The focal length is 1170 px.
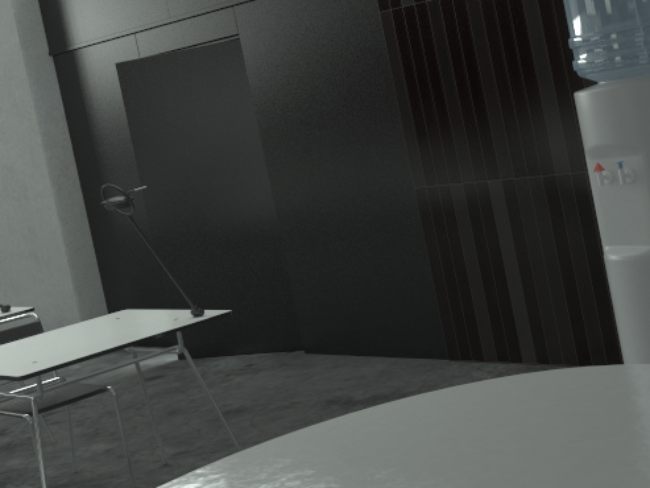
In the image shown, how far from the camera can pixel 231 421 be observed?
5.44m

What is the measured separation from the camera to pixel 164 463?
493 centimetres

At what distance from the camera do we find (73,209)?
308 inches

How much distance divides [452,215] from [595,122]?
1338 millimetres

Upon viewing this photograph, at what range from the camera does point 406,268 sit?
19.5 ft

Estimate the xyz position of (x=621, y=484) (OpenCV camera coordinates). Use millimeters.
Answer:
(417, 337, 1656)

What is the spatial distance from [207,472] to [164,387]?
14.5 ft

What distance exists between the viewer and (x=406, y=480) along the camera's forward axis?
6.03 ft

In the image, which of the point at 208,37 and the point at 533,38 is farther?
the point at 208,37

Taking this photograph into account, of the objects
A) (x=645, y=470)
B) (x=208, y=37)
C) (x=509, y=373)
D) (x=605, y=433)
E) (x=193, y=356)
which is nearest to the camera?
(x=645, y=470)

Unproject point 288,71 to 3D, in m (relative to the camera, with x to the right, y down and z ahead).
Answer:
(-0.20, -0.92, 6.22)

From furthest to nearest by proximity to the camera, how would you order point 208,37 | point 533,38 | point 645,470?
point 208,37 > point 533,38 > point 645,470

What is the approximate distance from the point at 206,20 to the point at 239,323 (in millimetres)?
1764

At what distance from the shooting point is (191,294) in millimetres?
6981

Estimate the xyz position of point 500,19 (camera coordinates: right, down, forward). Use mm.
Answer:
(786, -1007, 5164)

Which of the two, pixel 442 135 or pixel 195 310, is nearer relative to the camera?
pixel 195 310

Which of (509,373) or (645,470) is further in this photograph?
(509,373)

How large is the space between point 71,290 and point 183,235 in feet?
4.25

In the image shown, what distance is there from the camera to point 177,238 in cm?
694

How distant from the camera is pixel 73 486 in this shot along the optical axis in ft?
15.9

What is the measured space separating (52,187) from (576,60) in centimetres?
429

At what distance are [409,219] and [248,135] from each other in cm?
125

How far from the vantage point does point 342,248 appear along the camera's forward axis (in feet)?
20.5
